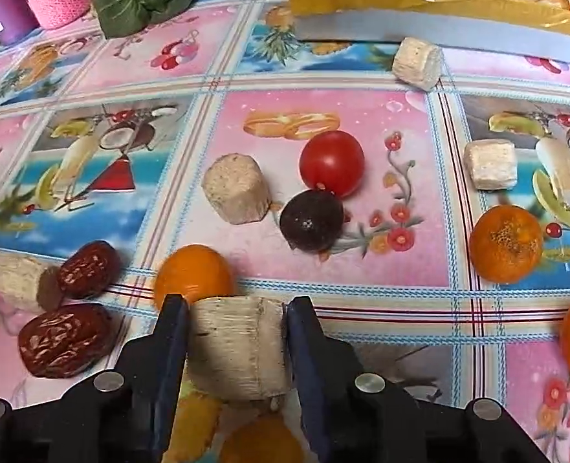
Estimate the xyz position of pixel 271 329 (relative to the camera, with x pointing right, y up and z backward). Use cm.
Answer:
(-0.4, -3.0, -11.8)

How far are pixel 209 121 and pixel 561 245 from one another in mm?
203

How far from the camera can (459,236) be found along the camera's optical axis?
6.44 inches

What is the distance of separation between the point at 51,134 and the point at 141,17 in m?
0.16

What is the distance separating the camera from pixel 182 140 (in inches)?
8.71

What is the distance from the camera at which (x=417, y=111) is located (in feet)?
0.69

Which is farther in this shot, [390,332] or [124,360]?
[390,332]

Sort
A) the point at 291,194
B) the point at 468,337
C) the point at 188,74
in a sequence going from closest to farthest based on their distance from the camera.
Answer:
the point at 468,337 < the point at 291,194 < the point at 188,74

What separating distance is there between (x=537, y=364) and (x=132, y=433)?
14.2 centimetres

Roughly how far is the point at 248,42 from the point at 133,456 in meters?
0.28

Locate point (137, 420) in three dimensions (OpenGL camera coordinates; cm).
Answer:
(-2.9, -3.9, -7.0)

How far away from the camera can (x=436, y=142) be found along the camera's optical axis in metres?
0.20

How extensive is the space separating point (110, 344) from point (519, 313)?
0.17 m

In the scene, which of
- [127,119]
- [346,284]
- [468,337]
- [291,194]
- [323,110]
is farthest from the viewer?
[127,119]

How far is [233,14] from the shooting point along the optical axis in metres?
0.31

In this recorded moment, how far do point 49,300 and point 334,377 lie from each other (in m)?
0.14

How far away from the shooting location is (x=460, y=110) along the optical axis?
207 millimetres

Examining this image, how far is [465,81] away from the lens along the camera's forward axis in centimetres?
22.2

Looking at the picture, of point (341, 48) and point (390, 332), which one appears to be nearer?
point (390, 332)

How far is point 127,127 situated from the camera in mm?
236

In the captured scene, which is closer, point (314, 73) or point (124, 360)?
point (124, 360)

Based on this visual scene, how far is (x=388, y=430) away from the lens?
6.7cm

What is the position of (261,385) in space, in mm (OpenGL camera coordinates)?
(-6, -48, -117)
